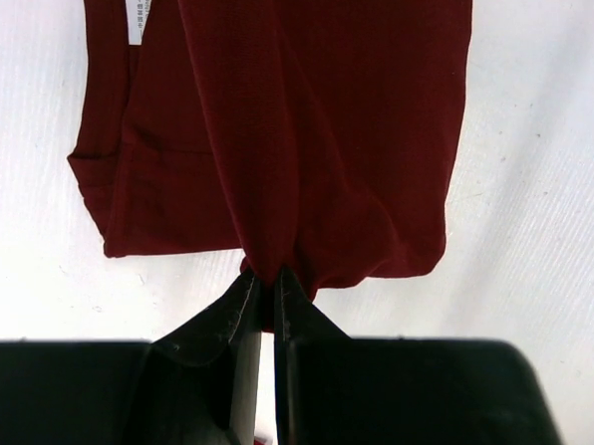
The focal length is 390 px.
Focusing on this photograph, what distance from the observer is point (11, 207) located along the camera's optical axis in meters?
0.26

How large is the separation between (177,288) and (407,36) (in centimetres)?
22.0

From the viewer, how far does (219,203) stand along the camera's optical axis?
0.25 meters

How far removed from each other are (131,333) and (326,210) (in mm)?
183

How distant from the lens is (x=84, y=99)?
23.4cm

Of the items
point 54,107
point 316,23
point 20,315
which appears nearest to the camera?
point 316,23

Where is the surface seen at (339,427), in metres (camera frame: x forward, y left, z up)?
(0.034, -0.004, -0.018)

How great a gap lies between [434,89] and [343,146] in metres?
0.06

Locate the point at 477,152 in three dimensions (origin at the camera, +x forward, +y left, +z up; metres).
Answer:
(0.256, -0.118, 0.045)

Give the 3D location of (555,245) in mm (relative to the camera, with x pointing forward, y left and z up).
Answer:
(276, -181, -16)

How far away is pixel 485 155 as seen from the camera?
257 mm

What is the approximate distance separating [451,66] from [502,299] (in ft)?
0.55

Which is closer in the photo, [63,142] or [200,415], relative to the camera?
[200,415]

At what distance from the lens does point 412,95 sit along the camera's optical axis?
0.23 m

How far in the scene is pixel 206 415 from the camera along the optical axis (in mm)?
61

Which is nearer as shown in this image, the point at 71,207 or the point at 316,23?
the point at 316,23

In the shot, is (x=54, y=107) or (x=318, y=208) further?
(x=54, y=107)

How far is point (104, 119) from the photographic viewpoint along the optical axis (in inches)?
9.22

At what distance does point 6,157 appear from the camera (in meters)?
0.25

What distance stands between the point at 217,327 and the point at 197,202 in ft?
0.56

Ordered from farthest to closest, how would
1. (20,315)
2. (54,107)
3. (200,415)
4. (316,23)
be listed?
1. (20,315)
2. (54,107)
3. (316,23)
4. (200,415)

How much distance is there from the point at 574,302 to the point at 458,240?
104 mm

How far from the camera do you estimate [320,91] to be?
0.22m
